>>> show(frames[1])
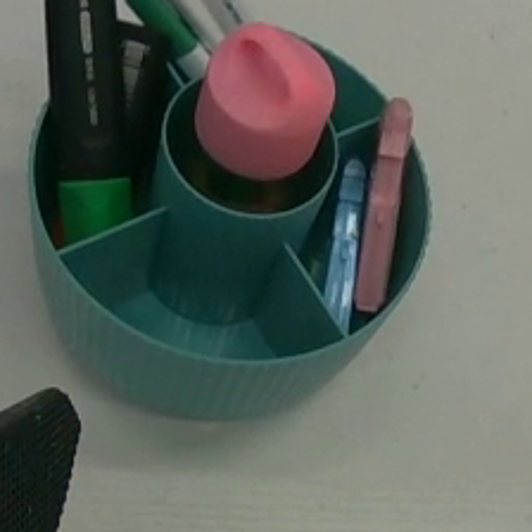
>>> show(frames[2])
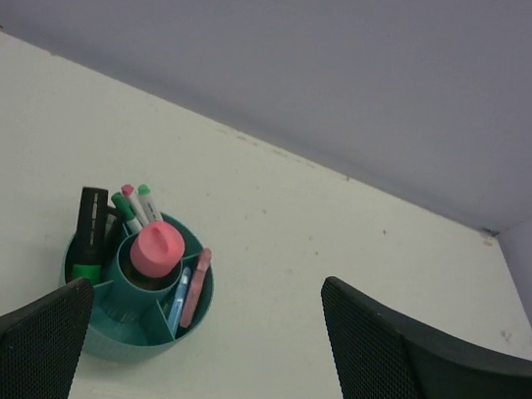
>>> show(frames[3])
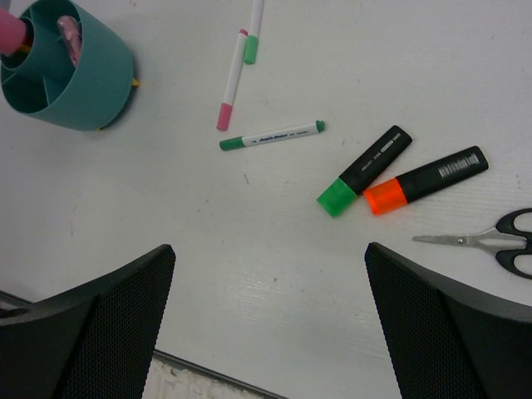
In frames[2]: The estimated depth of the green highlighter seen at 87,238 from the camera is 35.3 centimetres.
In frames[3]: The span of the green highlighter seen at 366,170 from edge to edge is 2.6 centimetres.
